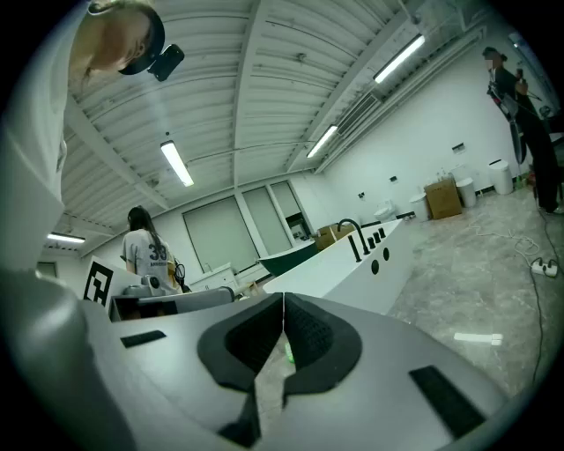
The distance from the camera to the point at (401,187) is 2.69m.
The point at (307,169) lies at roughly 4.71m from the camera.
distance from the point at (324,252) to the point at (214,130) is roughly 2.50m
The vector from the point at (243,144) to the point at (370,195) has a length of 3.71m.
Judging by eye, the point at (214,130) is 1.76m from the camera.
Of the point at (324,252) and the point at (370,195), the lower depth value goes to the point at (324,252).
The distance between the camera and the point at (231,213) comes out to 3.65m.
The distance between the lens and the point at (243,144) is 2.43m.
